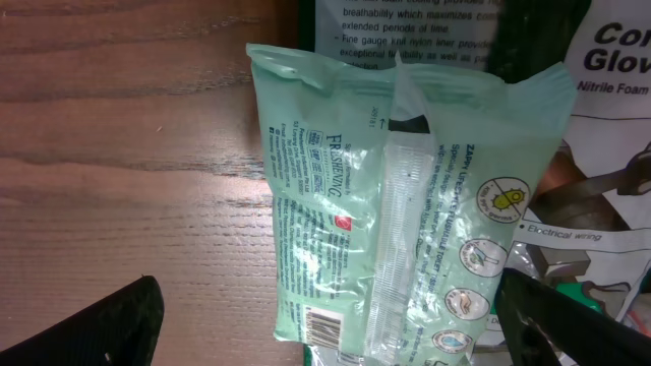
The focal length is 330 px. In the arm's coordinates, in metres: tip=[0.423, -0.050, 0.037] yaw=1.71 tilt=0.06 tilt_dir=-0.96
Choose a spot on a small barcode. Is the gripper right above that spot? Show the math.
Small barcode: at (323, 327)
Where the gripper would land: (325, 261)
Gap right in the picture: about 0.000 m
Gap up in the picture: about -0.036 m
Picture right, in the arm's axes = (cos(yaw), sin(yaw)) = (cos(1.71), sin(1.71)) = (-0.139, 0.990)
Picture up, in the arm's axes = (-sin(yaw), cos(yaw)) = (-0.990, -0.139)
Move = gap right * picture right + gap up * picture up = 0.000 * (-0.139, 0.990) + (-0.036) * (-0.990, -0.139) = (0.036, 0.005) m
Goal = tip + move = (0.423, -0.050) + (0.036, 0.005) = (0.459, -0.045) m
Distance to move = sqrt(0.036^2 + 0.005^2) = 0.036 m
Lined up (within 0.02 m)? 0.036 >= 0.02, so no
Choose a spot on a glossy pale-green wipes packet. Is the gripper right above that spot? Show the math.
Glossy pale-green wipes packet: at (336, 203)
Where the gripper would land: (325, 261)
Gap right in the picture: about 0.003 m
Gap up in the picture: about 0.024 m
Picture right, in the arm's axes = (cos(yaw), sin(yaw)) = (cos(1.71), sin(1.71)) = (-0.139, 0.990)
Picture up, in the arm's axes = (-sin(yaw), cos(yaw)) = (-0.990, -0.139)
Move = gap right * picture right + gap up * picture up = 0.003 * (-0.139, 0.990) + 0.024 * (-0.990, -0.139) = (-0.024, 0.000) m
Goal = tip + move = (0.423, -0.050) + (-0.024, 0.000) = (0.399, -0.050) m
Distance to move = sqrt((-0.024)^2 + 0.000^2) = 0.024 m
Lined up (within 0.02 m)? 0.024 >= 0.02, so no
